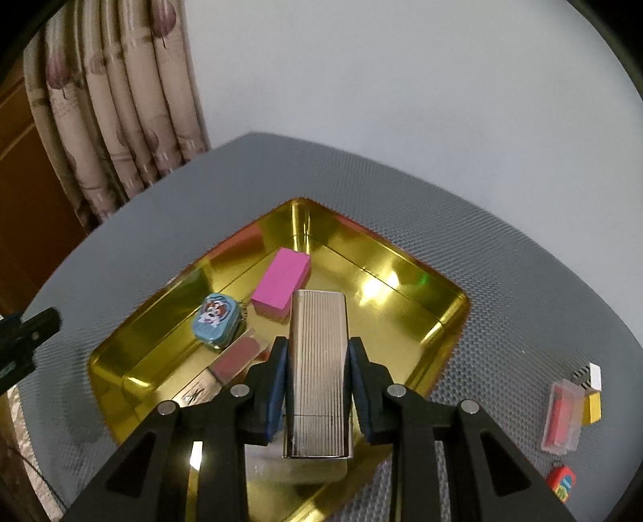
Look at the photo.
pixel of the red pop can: Not in this picture.
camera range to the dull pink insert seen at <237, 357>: 177 millimetres.
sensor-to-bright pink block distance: 227 millimetres.
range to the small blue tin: 190 millimetres.
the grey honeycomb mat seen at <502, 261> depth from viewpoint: 266 millimetres.
